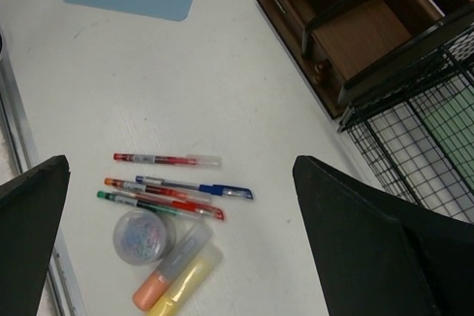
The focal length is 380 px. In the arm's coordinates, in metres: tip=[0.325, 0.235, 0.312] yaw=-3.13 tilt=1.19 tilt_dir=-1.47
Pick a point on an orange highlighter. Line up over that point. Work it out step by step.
Orange highlighter: pixel (196, 238)
Spot straight below the gripper: (244, 214)
Gap right in the picture ≈ -0.058 m
Gap up in the picture ≈ -0.026 m
Picture right, in the arm's axes = (cos(yaw), sin(yaw)) = (cos(-3.13), sin(-3.13)) = (-1.000, -0.012)
Picture up, in the arm's axes = (-sin(yaw), cos(yaw)) = (0.012, -1.000)
Move = gap right × picture right + gap up × picture up = -0.058 × (-1.000, -0.012) + (-0.026) × (0.012, -1.000) = (0.058, 0.027) m
New position = tip + move = (0.325, 0.235) + (0.058, 0.027) = (0.383, 0.262) m
Length of the move = √(0.058² + 0.027²) = 0.064 m
Lined up before moving (within 0.02 m)? 0.064 ≥ 0.02, so no
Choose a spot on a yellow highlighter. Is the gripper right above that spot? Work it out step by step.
Yellow highlighter: pixel (209, 258)
Spot straight below the gripper: (244, 214)
Gap right in the picture ≈ -0.043 m
Gap up in the picture ≈ -0.049 m
Picture right, in the arm's axes = (cos(yaw), sin(yaw)) = (cos(-3.13), sin(-3.13)) = (-1.000, -0.012)
Picture up, in the arm's axes = (-sin(yaw), cos(yaw)) = (0.012, -1.000)
Move = gap right × picture right + gap up × picture up = -0.043 × (-1.000, -0.012) + (-0.049) × (0.012, -1.000) = (0.042, 0.050) m
New position = tip + move = (0.325, 0.235) + (0.042, 0.050) = (0.367, 0.285) m
Length of the move = √(0.042² + 0.050²) = 0.065 m
Lined up (within 0.02 m)? 0.065 ≥ 0.02, so no
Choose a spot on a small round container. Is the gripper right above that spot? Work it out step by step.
Small round container: pixel (144, 237)
Spot straight below the gripper: (244, 214)
Gap right in the picture ≈ -0.108 m
Gap up in the picture ≈ -0.024 m
Picture right, in the arm's axes = (cos(yaw), sin(yaw)) = (cos(-3.13), sin(-3.13)) = (-1.000, -0.012)
Picture up, in the arm's axes = (-sin(yaw), cos(yaw)) = (0.012, -1.000)
Move = gap right × picture right + gap up × picture up = -0.108 × (-1.000, -0.012) + (-0.024) × (0.012, -1.000) = (0.108, 0.025) m
New position = tip + move = (0.325, 0.235) + (0.108, 0.025) = (0.433, 0.260) m
Length of the move = √(0.108² + 0.025²) = 0.111 m
Lined up (within 0.02 m)? 0.111 ≥ 0.02, so no
